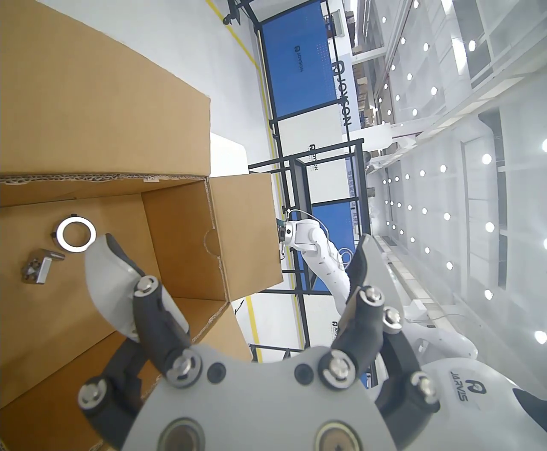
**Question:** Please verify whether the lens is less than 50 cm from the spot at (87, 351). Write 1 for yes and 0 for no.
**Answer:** 1

